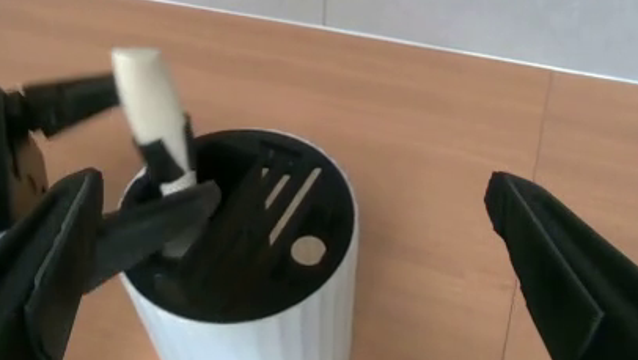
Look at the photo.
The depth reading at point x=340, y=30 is 760 millimetres.
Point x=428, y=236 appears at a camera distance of 542 millimetres.
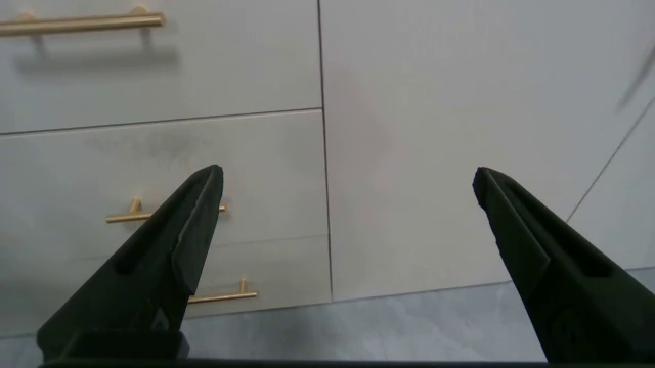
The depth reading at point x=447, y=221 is 533 millimetres.
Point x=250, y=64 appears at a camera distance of 312 millimetres.
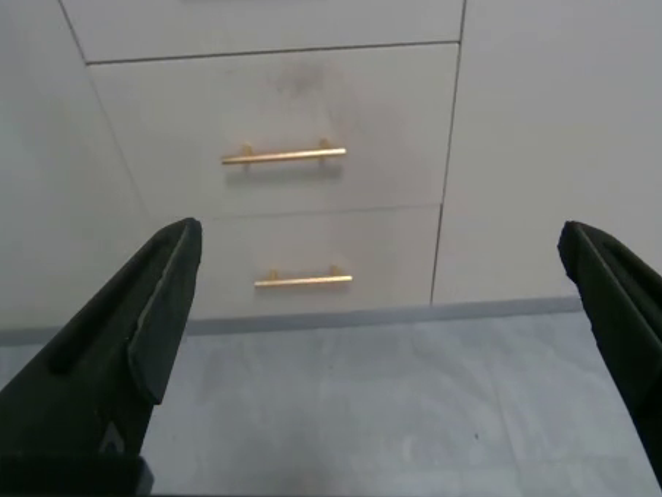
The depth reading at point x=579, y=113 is 571 millimetres.
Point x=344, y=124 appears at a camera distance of 570 millimetres.
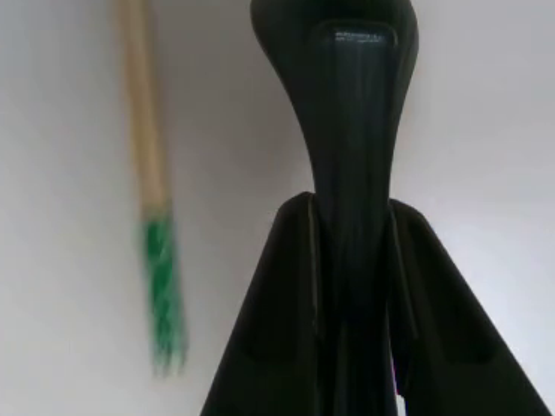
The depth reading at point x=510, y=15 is 214 millimetres.
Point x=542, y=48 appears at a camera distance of 216 millimetres.
